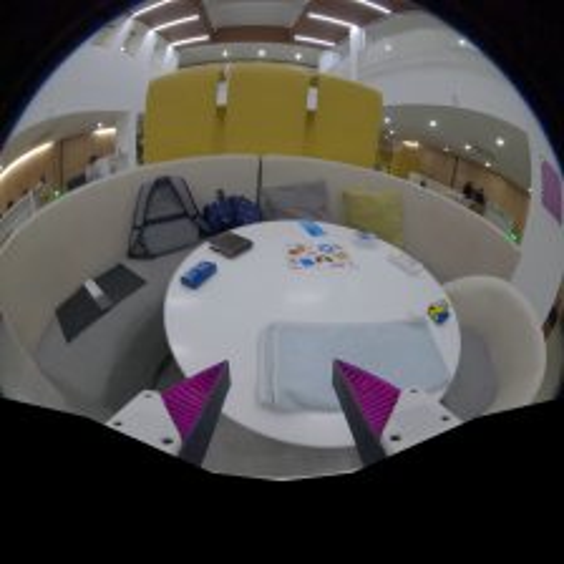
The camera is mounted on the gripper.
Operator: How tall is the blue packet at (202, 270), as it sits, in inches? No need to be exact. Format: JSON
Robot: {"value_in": 1}
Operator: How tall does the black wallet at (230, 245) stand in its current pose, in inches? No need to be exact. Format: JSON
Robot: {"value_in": 1}
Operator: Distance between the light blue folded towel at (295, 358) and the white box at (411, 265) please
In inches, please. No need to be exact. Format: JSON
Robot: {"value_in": 21}
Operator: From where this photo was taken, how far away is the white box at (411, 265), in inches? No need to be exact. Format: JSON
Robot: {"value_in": 26}
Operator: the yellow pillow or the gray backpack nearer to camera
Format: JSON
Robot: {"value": "gray backpack"}
